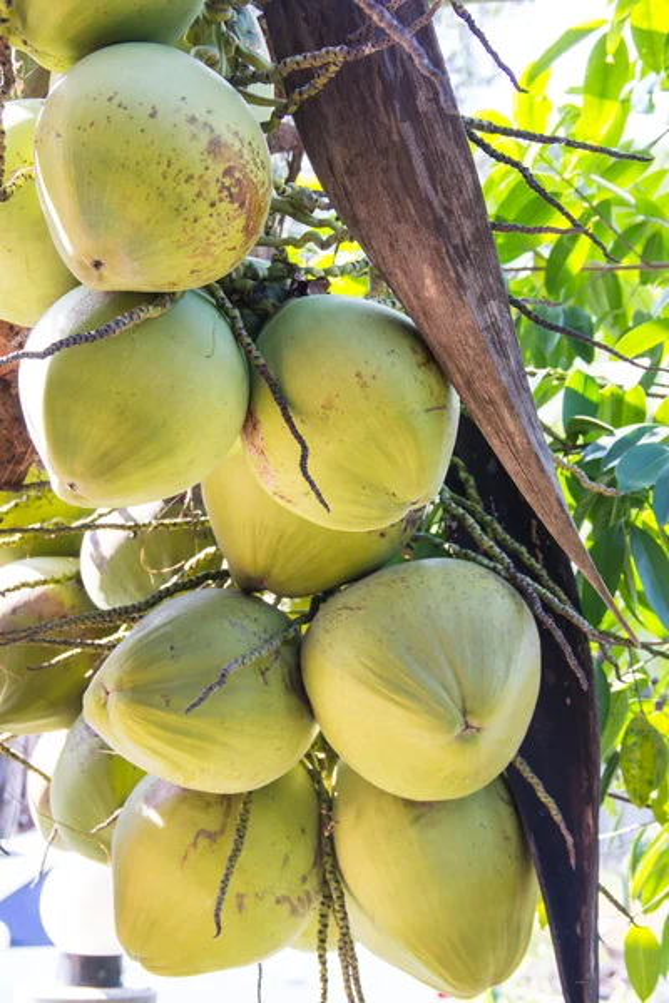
- How much length does the coconut stem at (x=268, y=381) have?
- It comes to about 19 centimeters.
- Any idea how wide the green leaf at (x=602, y=91) is?
- 5 centimeters, roughly.
- Guess how far the green leaf at (x=602, y=91) is from the lens.
- Around 207 centimeters.
- To pick up the green coconut at (x=151, y=171), how wide is it across?
- Probably around 18 centimeters.
- Estimate the distance from the camera to the coconut stem at (x=268, y=381).
- Somewhere near 121 centimeters.
- How far does the green coconut at (x=151, y=171) lie from the point of view of this shot?
- I'd estimate 112 centimeters.
- what is distance between the green leaf at (x=602, y=91) and the green coconut at (x=151, y=171)
- Approximately 110 centimeters.
